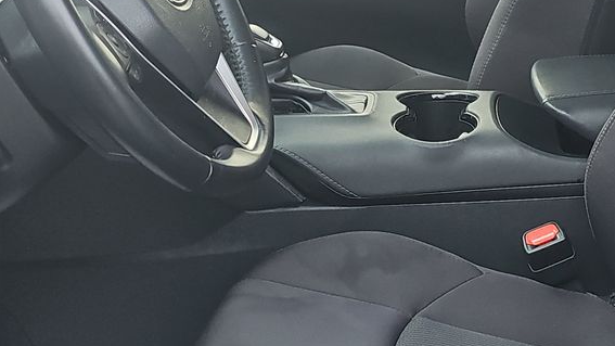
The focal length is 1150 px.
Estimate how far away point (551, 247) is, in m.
1.265
